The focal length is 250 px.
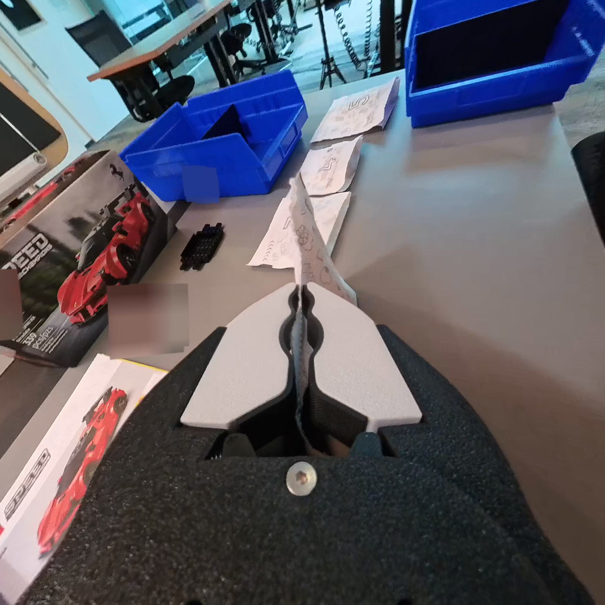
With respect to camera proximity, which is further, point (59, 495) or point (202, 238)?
point (202, 238)

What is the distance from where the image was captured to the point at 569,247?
0.232 m

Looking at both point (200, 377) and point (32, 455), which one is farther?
point (32, 455)

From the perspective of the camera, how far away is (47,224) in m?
0.291

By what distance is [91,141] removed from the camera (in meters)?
3.914

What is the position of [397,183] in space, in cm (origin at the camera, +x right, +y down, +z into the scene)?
(13.0, -16.3, 35.0)

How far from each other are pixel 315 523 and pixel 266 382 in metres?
0.036

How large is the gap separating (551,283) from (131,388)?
42.8 centimetres

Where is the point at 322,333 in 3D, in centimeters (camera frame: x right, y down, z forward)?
(0.7, 1.1, 9.2)

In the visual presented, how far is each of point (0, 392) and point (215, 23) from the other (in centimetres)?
306.9

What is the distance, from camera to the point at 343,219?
0.342 meters

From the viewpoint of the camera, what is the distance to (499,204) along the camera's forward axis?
0.281 m

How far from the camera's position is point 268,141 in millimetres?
541

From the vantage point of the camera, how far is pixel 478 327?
218 mm

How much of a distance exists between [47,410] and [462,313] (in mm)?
478

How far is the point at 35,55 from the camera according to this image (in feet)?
10.699

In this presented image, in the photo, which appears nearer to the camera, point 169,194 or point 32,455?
point 32,455
